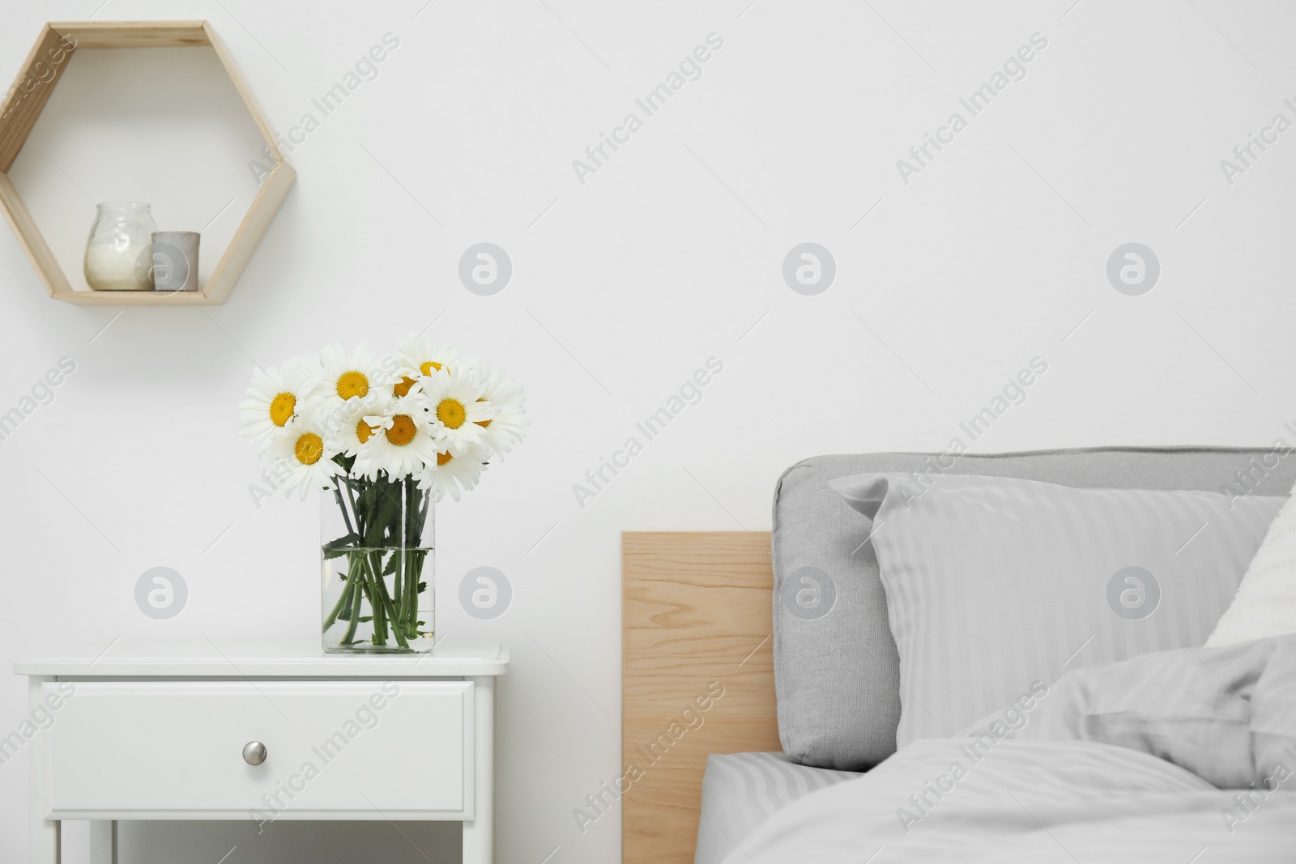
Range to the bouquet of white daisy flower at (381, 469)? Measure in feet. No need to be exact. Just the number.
5
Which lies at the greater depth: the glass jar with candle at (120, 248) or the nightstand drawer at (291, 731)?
glass jar with candle
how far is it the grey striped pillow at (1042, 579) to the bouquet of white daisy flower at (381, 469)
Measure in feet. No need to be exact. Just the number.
2
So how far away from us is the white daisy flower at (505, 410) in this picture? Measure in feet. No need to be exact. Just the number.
5
